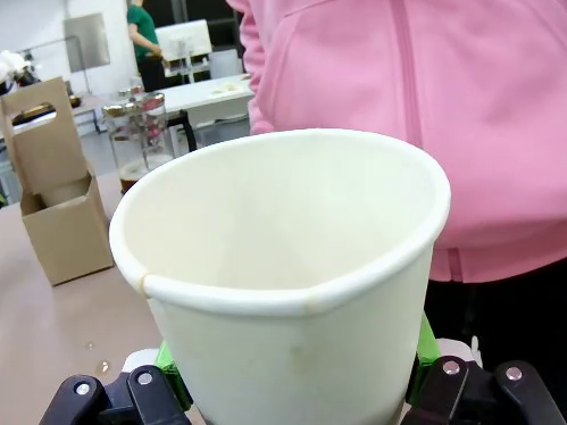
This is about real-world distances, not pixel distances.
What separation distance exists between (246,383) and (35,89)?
0.494 metres

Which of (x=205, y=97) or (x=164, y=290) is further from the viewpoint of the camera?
(x=205, y=97)

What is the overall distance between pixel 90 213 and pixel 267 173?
1.176 ft

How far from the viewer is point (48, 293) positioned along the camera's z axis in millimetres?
415

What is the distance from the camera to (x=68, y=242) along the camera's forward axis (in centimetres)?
42.0

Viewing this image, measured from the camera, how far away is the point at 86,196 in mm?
417

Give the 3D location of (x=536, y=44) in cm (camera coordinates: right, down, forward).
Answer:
(14.6, -9.5, 19.2)

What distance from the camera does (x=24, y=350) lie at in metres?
0.327

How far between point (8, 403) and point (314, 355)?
1.093ft

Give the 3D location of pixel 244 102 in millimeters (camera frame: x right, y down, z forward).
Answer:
(-151, -431, 1584)

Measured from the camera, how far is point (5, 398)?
0.270m

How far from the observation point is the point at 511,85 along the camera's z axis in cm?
20.5

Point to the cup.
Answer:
[284, 286]

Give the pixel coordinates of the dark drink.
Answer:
(139,167)

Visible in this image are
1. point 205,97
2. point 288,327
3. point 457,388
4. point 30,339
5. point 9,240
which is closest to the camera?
point 288,327

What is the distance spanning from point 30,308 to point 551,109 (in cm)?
50.2

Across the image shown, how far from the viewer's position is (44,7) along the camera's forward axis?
4754mm

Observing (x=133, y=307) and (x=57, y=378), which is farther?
(x=133, y=307)

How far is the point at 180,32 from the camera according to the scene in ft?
14.626
